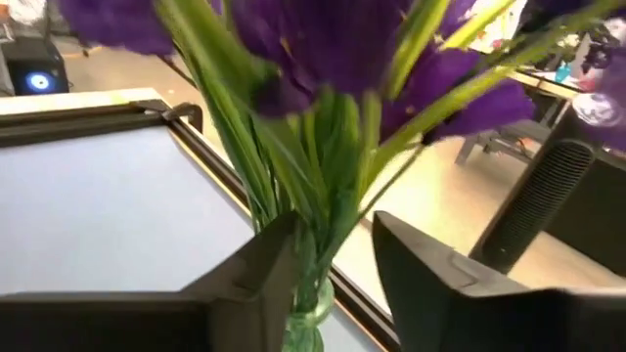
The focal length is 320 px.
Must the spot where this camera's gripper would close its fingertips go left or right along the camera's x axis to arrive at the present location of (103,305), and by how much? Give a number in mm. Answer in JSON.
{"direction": "left", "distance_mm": 33}

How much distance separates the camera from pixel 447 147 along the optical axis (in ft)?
9.574

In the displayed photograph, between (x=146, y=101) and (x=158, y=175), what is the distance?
0.737 feet

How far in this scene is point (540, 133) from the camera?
2.361m

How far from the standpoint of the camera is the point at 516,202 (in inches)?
39.33

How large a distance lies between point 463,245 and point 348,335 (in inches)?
67.26

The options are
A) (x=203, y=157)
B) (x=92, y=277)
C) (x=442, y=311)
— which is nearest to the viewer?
(x=442, y=311)

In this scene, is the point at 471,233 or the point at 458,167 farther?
the point at 458,167

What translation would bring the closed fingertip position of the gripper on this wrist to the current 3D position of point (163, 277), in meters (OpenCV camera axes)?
(-0.162, 0.088, 0.216)

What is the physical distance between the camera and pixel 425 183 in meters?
2.293

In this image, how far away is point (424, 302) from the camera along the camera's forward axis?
70 mm

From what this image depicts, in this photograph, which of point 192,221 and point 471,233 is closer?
point 192,221

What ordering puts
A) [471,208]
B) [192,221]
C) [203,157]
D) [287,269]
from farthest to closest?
[471,208]
[203,157]
[192,221]
[287,269]

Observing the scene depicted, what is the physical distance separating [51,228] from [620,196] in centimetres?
247.7

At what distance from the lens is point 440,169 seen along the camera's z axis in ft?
8.253

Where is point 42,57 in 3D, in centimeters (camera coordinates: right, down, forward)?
(-137.6, -59.7, 160.7)

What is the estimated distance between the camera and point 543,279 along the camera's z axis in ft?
5.621

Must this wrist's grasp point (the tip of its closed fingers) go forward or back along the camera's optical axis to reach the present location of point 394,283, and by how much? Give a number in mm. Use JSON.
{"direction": "back", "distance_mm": 23}

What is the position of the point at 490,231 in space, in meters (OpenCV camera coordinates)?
(0.622, 0.199, 1.090)

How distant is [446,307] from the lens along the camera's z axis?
60 mm

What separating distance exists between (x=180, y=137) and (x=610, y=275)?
2.475 m

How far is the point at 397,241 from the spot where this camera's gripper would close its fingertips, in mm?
29

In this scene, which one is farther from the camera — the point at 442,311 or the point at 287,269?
the point at 287,269

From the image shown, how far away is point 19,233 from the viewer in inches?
13.21

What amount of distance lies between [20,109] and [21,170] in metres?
0.160

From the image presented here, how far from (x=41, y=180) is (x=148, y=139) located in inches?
6.48

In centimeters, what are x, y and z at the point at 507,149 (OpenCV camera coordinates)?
(161.4, -20.3, 258.6)
